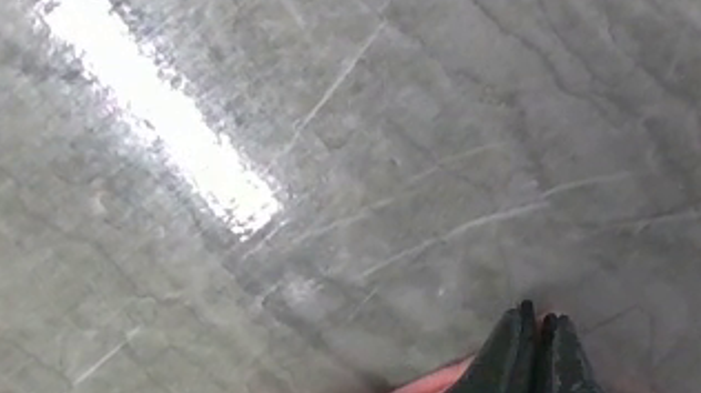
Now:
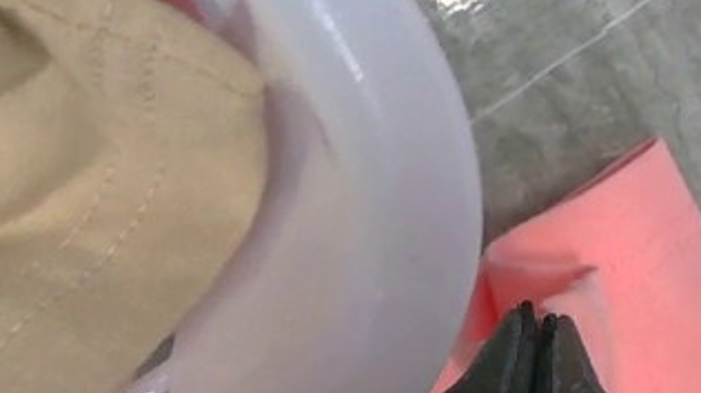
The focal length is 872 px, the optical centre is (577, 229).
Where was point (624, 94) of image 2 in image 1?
out of view
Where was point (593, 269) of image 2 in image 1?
out of view
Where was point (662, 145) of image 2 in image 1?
out of view
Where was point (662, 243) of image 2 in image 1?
out of view
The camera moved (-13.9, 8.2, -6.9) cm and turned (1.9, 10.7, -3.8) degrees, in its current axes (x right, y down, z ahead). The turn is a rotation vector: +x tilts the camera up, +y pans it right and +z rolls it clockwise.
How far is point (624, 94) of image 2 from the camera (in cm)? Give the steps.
Match in image 1: out of view, so can't triangulate
Depth ≈ 20.4 cm
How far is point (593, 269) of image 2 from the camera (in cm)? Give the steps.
Match in image 1: out of view, so can't triangulate
Depth ≈ 20.9 cm
